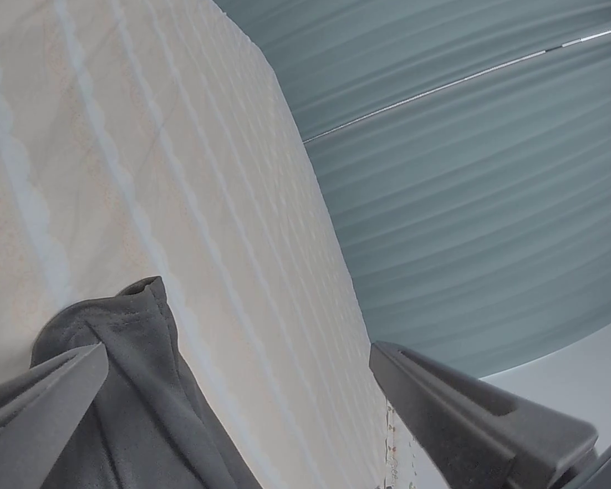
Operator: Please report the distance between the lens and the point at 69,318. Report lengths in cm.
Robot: roughly 10.8 centimeters
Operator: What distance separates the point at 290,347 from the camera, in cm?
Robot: roughly 38.3 centimeters
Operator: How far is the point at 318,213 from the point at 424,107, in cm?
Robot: roughly 86.3 centimeters
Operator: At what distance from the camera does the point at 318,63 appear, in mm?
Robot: roughly 1291 millimeters
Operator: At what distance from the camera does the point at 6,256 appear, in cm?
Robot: roughly 8.5 centimeters
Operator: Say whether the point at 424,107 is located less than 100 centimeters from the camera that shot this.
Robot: nope
